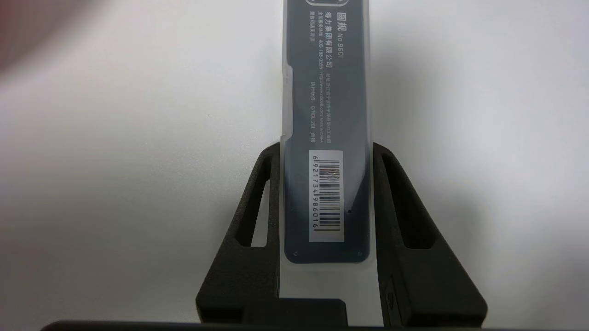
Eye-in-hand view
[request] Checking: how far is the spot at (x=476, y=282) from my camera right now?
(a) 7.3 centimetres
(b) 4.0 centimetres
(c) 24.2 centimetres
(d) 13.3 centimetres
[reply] (d)
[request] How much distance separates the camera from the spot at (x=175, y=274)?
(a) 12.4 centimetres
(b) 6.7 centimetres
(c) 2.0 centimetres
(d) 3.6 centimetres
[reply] (a)
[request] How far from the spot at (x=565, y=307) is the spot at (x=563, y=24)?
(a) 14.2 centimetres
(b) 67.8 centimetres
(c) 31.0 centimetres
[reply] (a)
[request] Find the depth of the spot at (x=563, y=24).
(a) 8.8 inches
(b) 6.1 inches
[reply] (b)
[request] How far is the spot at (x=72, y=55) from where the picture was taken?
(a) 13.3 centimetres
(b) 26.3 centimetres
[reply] (a)
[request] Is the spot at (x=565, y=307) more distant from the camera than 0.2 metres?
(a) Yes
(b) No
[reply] (b)
